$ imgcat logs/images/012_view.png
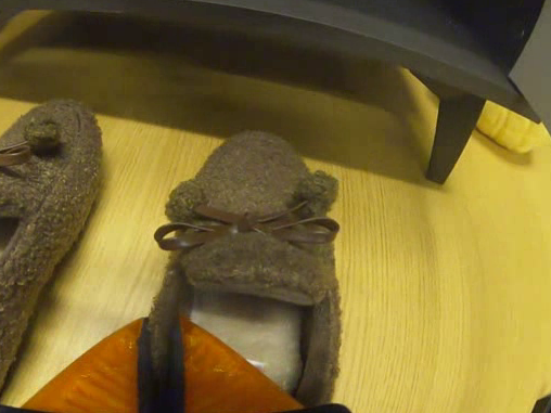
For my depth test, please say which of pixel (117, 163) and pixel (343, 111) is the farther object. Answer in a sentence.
Looking at pixel (117, 163) and pixel (343, 111), the one further back is pixel (343, 111).
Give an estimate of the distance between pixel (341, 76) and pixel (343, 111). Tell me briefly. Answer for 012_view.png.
As the crow flies, pixel (341, 76) to pixel (343, 111) is 67 mm.
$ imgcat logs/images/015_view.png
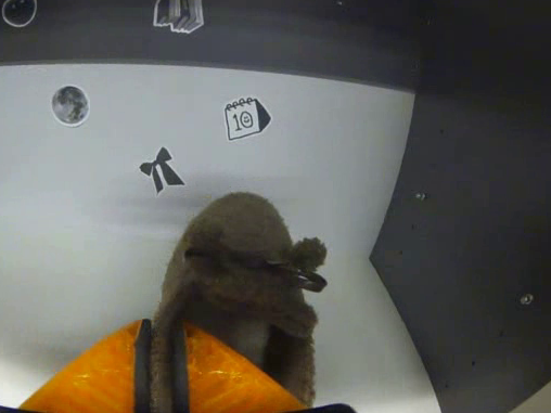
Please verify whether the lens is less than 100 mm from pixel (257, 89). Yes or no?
No
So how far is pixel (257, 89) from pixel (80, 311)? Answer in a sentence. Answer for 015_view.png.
In the real scene, pixel (257, 89) and pixel (80, 311) are separated by 267 mm, point to point.
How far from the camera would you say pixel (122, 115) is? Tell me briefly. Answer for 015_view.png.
The distance from the camera to pixel (122, 115) is 295 mm.
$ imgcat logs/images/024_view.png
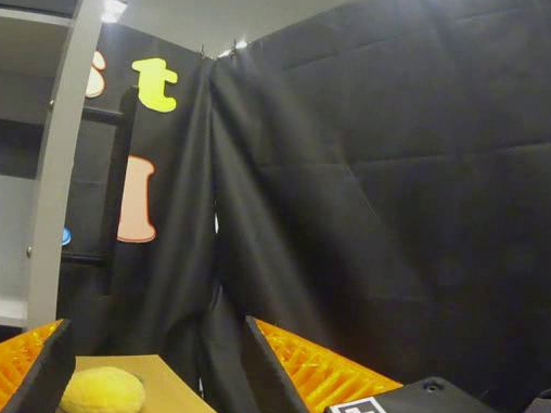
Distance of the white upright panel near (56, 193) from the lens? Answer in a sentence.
Looking through the camera, the white upright panel near (56, 193) is about 143 mm away.
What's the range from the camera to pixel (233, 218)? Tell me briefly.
Pixel (233, 218) lies at roughly 1158 mm from the camera.
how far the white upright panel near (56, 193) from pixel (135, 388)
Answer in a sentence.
Measured point to point, the white upright panel near (56, 193) and pixel (135, 388) are 632 mm apart.
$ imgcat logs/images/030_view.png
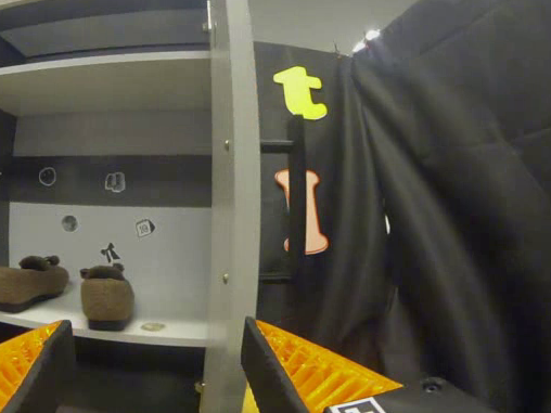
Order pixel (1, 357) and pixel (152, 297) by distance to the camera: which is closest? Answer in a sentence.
Between pixel (1, 357) and pixel (152, 297), the one closer to the camera is pixel (1, 357).
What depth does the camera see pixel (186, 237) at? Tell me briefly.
Looking through the camera, pixel (186, 237) is about 712 mm away.
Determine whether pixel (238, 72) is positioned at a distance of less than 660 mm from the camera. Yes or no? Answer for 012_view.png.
Yes
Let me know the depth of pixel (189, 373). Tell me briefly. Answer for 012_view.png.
The z-distance from the camera to pixel (189, 373) is 102 mm.
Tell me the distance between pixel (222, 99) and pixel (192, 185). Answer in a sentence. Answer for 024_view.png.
A string stretched from pixel (222, 99) to pixel (192, 185) would measure 439 mm.
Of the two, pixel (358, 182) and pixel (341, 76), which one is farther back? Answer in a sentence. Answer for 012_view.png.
In terms of distance to the camera, between pixel (358, 182) and pixel (341, 76) the larger belongs to pixel (341, 76).
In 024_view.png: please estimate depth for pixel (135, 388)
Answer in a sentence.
Judging by eye, pixel (135, 388) is 578 mm from the camera.
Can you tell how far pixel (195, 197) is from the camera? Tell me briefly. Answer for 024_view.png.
The camera is separated from pixel (195, 197) by 1212 mm.
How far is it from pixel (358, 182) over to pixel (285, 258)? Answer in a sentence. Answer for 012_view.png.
Taking depth into account, pixel (358, 182) and pixel (285, 258) are 147 mm apart.
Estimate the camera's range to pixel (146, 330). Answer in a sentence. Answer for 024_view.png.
The estimated depth of pixel (146, 330) from the camera is 1060 mm.
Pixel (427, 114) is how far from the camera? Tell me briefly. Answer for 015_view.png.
The camera is separated from pixel (427, 114) by 294 mm.
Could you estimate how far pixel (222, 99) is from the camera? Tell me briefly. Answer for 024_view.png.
The camera sees pixel (222, 99) at a depth of 1337 mm.
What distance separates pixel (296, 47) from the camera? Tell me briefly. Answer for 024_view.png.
In camera coordinates, pixel (296, 47) has a depth of 1172 mm.
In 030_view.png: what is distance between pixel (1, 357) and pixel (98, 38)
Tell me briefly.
distance from pixel (1, 357) to pixel (98, 38) is roughly 728 mm
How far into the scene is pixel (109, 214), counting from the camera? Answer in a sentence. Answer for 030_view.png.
Relative to the camera, pixel (109, 214) sits at a depth of 682 mm.
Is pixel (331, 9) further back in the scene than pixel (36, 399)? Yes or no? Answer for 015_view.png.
Yes
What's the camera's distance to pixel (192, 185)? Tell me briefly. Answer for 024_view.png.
Pixel (192, 185) lies at roughly 1209 mm from the camera.
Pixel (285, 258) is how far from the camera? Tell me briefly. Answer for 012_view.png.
The picture puts pixel (285, 258) at a depth of 133 mm.
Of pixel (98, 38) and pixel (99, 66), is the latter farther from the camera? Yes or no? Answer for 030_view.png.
No
